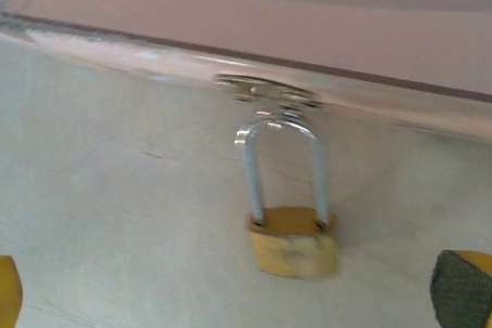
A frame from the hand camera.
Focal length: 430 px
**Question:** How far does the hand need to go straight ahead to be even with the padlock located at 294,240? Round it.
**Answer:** 4 cm

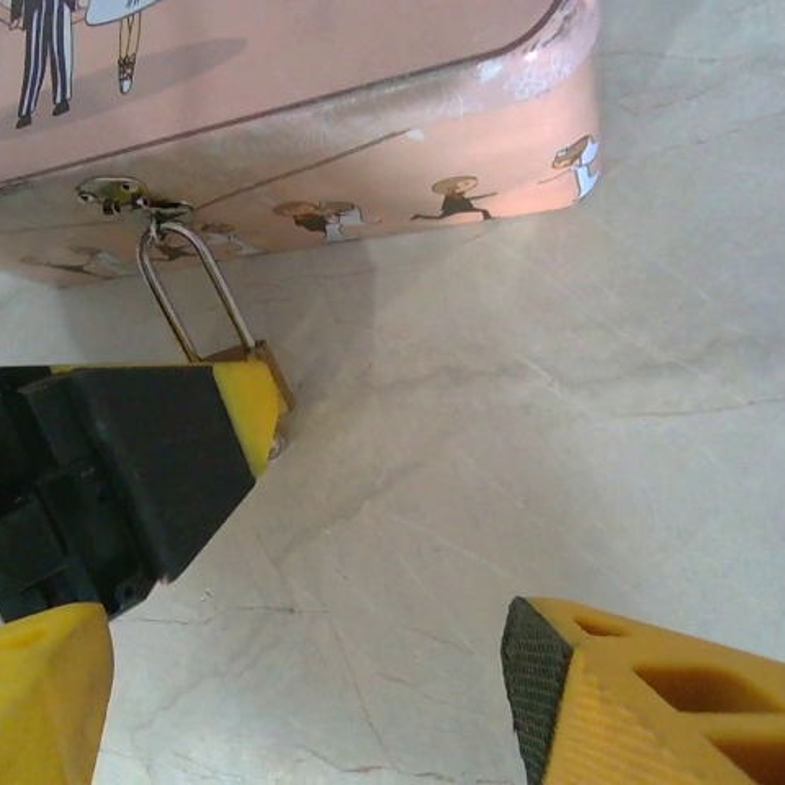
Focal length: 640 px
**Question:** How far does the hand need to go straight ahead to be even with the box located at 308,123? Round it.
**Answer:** 9 cm

